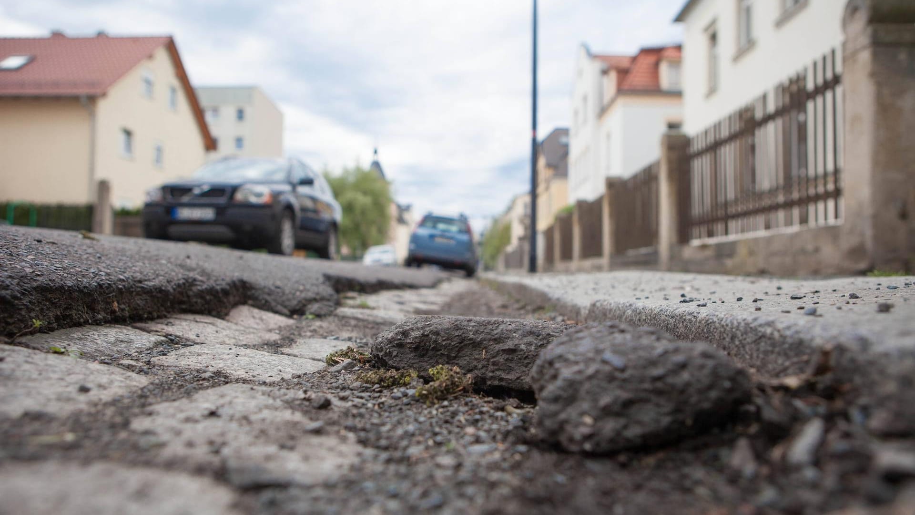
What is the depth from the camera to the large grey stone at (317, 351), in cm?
265.4
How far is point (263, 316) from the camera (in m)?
3.203
